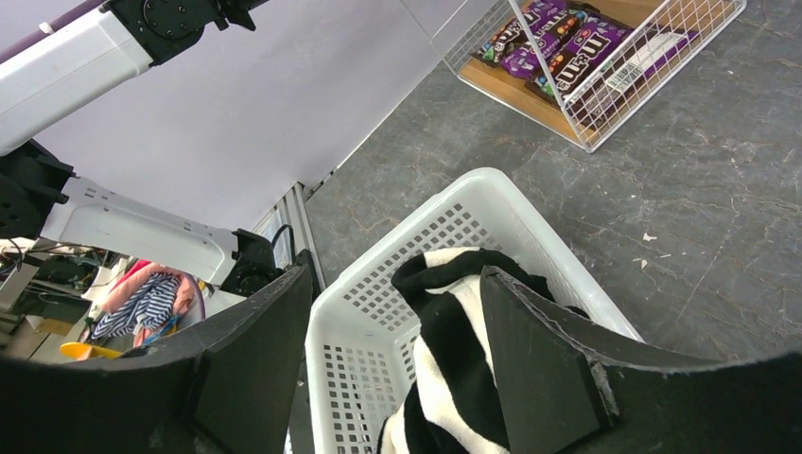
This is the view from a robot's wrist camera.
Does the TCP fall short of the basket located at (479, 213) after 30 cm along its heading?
nope
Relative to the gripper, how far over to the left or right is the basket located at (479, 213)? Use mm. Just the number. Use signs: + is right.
+81
